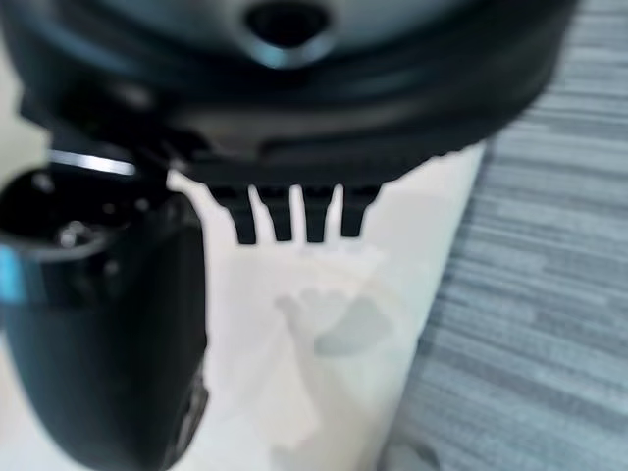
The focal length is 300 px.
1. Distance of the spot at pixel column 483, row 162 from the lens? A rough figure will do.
661 millimetres
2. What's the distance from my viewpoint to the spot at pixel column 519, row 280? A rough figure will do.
567 millimetres
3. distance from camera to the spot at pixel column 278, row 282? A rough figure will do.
280 millimetres
